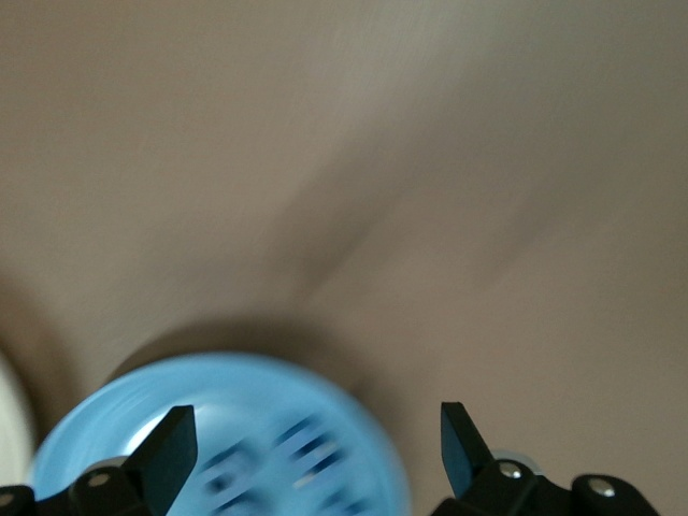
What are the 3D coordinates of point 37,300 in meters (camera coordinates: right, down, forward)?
(-0.165, 0.022, 0.220)

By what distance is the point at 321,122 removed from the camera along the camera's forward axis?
0.211m

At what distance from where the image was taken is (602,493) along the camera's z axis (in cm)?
9.2

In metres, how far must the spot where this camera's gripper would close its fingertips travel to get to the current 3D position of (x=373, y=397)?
0.086

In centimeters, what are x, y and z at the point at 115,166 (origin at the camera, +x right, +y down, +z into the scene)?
(-11.7, -4.8, 20.9)

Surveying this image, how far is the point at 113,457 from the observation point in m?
0.234

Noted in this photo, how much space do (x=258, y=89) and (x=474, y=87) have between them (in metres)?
0.110

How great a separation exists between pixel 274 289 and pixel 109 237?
90 mm

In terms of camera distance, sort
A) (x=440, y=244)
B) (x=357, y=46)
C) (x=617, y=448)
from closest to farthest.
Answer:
(x=357, y=46) → (x=440, y=244) → (x=617, y=448)

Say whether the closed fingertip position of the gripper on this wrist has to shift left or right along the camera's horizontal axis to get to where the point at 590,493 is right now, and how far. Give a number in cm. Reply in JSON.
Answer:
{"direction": "right", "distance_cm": 6.6}

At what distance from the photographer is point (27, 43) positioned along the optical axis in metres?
0.197

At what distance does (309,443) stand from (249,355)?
0.061 meters

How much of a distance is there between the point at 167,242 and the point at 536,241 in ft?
0.658

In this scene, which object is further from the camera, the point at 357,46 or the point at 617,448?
the point at 617,448

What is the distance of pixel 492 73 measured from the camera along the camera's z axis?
0.211 meters

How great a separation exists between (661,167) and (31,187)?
334mm

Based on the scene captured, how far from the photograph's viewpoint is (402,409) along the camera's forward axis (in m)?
0.245

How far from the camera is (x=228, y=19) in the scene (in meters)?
0.200

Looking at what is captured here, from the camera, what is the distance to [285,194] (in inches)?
8.55

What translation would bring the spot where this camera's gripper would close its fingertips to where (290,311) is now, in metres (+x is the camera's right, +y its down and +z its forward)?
(-0.020, -0.031, 0.066)

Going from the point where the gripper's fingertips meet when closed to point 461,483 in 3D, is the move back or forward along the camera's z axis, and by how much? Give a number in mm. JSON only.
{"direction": "back", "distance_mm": 44}

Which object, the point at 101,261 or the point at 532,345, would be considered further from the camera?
the point at 532,345

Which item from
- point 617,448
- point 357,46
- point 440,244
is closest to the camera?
point 357,46

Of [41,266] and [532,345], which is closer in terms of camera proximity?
[41,266]

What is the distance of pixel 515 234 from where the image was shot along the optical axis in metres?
0.229

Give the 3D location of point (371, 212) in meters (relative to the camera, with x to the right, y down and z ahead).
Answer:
(0.013, -0.025, 0.222)

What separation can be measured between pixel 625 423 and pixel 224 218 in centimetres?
27.1
